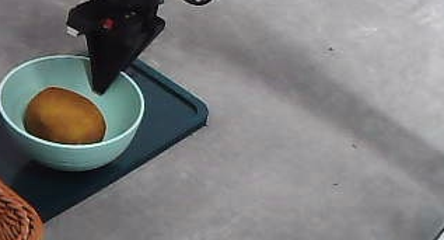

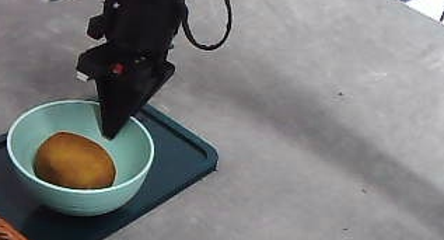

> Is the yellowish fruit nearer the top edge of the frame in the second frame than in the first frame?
no
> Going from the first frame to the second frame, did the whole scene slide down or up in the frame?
down
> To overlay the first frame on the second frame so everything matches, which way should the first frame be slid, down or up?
down
